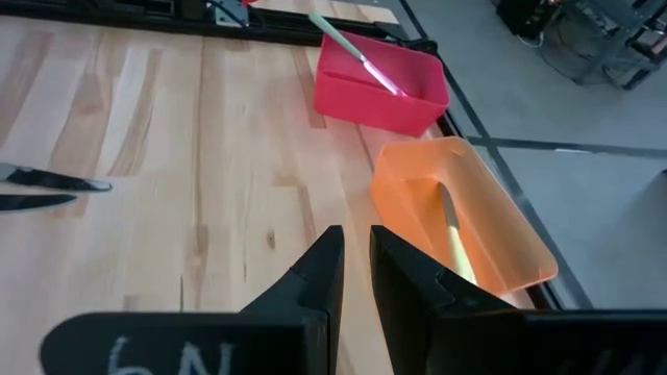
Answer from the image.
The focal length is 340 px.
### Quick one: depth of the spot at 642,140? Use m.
Around 2.43 m.

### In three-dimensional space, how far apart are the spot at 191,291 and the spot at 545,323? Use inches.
12 in

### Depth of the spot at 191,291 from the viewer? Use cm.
Approximately 30 cm.

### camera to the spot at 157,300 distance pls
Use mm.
Close to 289 mm.

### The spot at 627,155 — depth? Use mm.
About 2255 mm from the camera.

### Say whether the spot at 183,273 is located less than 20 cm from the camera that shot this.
no

